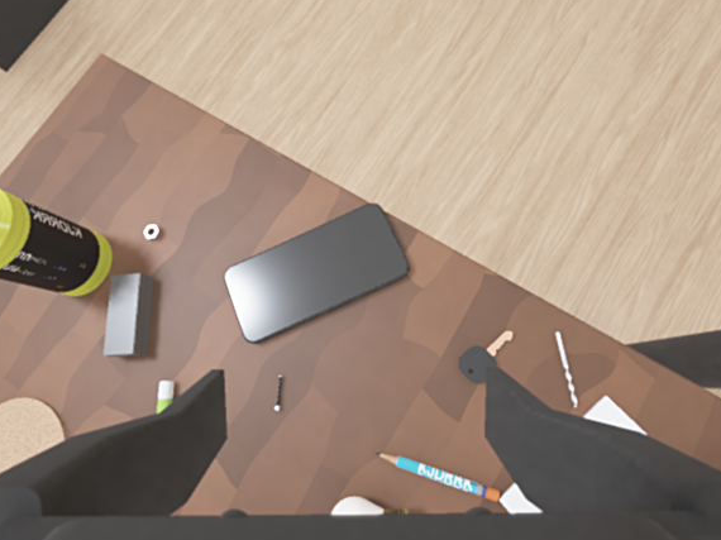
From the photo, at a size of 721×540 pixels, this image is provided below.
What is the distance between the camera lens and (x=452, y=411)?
1.004 feet

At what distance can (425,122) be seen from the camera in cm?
132.4

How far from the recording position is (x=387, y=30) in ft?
4.719

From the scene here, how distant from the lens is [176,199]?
15.29 inches

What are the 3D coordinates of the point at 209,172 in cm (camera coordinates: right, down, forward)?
(-14.8, -9.5, 39.1)

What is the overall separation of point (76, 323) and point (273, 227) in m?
0.205

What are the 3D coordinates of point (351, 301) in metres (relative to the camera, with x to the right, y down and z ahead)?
(-0.009, 0.027, 0.335)

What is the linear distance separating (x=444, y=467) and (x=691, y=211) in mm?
1243

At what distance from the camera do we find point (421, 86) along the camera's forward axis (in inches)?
53.57

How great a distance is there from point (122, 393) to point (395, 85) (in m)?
1.308

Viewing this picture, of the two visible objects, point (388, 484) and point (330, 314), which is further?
point (330, 314)

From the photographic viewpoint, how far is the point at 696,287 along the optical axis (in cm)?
108.6

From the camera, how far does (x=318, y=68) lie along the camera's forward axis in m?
1.438

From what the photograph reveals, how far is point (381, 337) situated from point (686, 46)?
1558 millimetres

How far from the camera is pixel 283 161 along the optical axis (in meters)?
0.383

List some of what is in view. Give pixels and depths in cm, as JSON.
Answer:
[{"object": "nut", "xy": [151, 230], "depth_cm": 38.0}, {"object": "pen", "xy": [443, 477], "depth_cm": 28.9}, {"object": "bottle", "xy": [24, 243], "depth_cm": 29.7}, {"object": "bolt", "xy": [278, 395], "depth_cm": 32.4}, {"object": "key", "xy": [481, 359], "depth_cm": 31.0}, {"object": "phone", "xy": [315, 273], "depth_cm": 34.1}]
